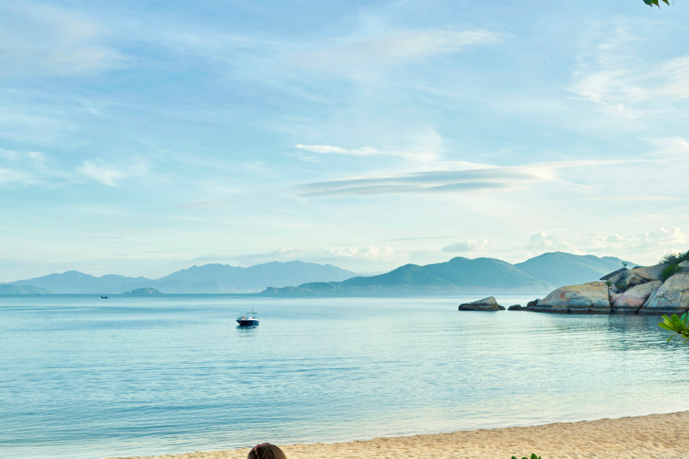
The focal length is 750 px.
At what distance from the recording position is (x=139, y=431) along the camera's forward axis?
17.1 m

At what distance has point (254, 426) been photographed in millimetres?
17923

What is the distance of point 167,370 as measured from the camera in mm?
31226

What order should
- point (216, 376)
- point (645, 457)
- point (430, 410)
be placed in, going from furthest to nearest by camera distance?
point (216, 376), point (430, 410), point (645, 457)

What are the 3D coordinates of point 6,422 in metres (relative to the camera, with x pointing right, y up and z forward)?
(-8.70, -4.98, 18.55)

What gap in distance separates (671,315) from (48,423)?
18.0m

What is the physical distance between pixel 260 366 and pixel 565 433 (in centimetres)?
1939

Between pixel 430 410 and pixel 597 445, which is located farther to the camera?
pixel 430 410

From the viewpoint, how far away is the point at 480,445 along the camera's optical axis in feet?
46.5

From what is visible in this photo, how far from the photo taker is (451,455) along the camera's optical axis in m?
12.8

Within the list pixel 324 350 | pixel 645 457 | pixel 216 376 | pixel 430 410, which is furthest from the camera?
pixel 324 350

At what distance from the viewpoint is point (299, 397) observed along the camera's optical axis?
23094mm

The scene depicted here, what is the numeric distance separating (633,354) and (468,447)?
83.0ft

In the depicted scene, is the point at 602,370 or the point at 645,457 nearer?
the point at 645,457

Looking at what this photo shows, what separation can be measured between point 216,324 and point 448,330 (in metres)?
26.0

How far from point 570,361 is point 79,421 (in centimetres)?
2246

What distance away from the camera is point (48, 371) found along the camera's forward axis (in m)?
30.7

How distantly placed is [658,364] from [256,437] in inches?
840

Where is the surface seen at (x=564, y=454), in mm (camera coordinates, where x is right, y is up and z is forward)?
(3656, -3784, 12636)

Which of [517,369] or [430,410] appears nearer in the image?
[430,410]

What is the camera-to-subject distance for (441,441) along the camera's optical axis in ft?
48.5

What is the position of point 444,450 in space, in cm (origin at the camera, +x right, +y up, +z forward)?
(178, -400, 1348)

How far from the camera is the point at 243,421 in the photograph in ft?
60.9
